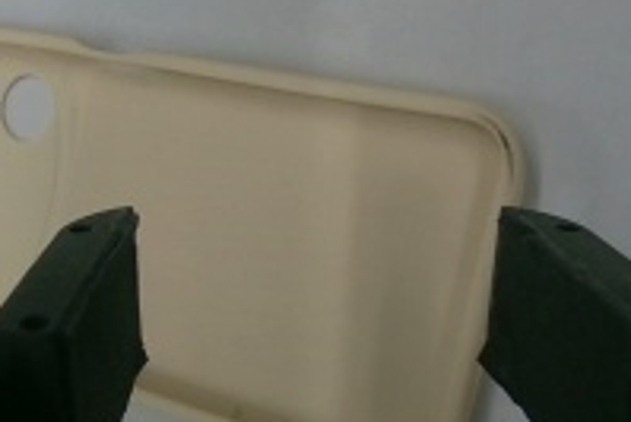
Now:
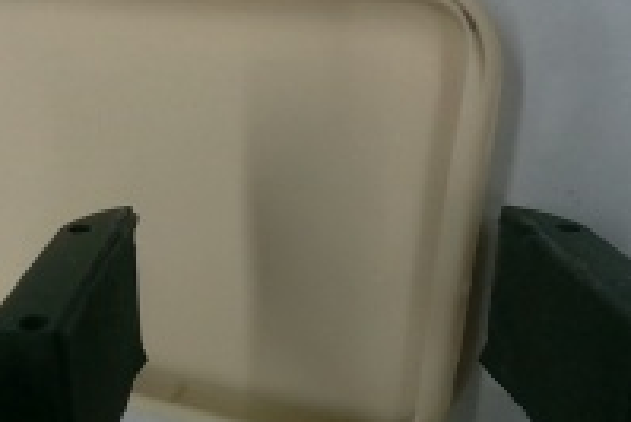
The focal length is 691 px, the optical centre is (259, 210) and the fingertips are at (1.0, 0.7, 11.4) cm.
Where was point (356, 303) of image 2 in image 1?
[395, 347]
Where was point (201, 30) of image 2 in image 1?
[290, 123]
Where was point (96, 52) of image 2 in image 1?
[201, 131]
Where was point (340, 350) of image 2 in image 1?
[378, 385]
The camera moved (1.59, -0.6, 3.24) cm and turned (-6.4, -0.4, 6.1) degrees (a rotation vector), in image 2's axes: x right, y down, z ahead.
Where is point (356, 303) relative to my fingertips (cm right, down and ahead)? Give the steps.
Match in image 1: (395, 347)
Lens distortion: small
With the camera's turn undone = (395, 347) rotated by (6.4, 0.4, -6.1) degrees = (408, 253)
Parallax in x = 408 - 356 = 52 px
Pixels from centre = 408 - 259 = 149 px
Depth = (focal length * move right - pixels from centre * move ahead) / parallax = (691 * 1.59 - 149 * 3.24) / 52 = (1098.69 - 482.76) / 52 = 615.93 / 52 = 11.8 cm
Right of the camera = (x - centre x) * depth / focal length = (356 - 259) * 11.8 / 691 = 1.7 cm
Down from the camera = (y - centre y) * depth / focal length = (303 - 210) * 11.8 / 691 = 1.6 cm
From the fingertips = (right, down, depth) - fingertips = (1.7, 1.6, 11.8) - (1.0, 0.7, 11.4) = (0.7, 0.9, 0.4) cm
Between the fingers? yes
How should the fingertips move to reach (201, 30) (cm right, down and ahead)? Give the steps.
Match in image 1: (290, 123)
Lens distortion: small
With the camera's turn undone = (290, 123) rotated by (6.4, 0.4, -6.1) degrees = (282, 40)
Parallax in x = 282 - 201 = 81 px
Pixels from centre = 282 - 259 = 23 px
Depth = (focal length * move right - pixels from centre * move ahead) / parallax = (691 * 1.59 - 23 * 3.24) / 81 = (1098.69 - 74.52) / 81 = 1024.17 / 81 = 12.6 cm
Right of the camera = (x - centre x) * depth / focal length = (201 - 259) * 12.6 / 691 = -1.1 cm
Down from the camera = (y - centre y) * depth / focal length = (30 - 210) * 12.6 / 691 = -3.3 cm
From the fingertips = (right, down, depth) - fingertips = (-1.1, -3.3, 12.6) - (1.0, 0.7, 11.4) = (-2.1, -4.0, 1.2) cm
Between the fingers? no
